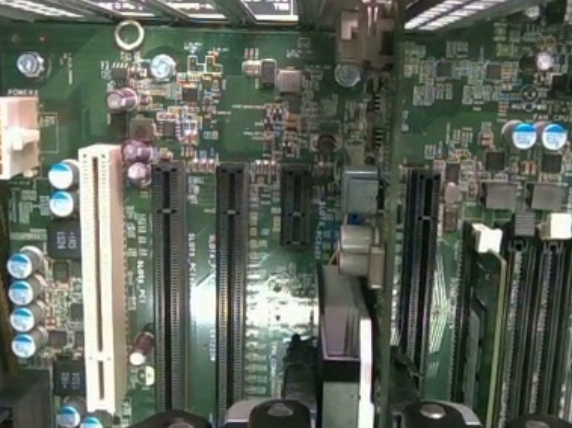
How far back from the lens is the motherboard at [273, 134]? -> 0.191 m from the camera.
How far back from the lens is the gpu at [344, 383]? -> 0.133 m from the camera.
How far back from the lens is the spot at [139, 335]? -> 0.205 m from the camera.
